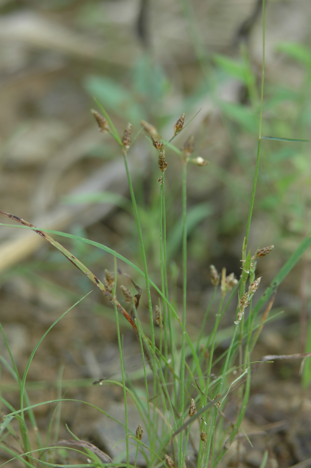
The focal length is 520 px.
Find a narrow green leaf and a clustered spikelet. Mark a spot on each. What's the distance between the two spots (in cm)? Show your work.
Narrow green leaf: at (285, 139), depth ≈ 11.4 cm
Clustered spikelet: at (247, 299), depth ≈ 11.2 cm
Gap in the image plane ≈ 3.6 cm
Depth gap = 11.4 - 11.2 = 0.2 cm
Straight-line distance = √(gap in the image plane² + depth gap²) = √(3.6² + 0.2²) = 3.6 cm
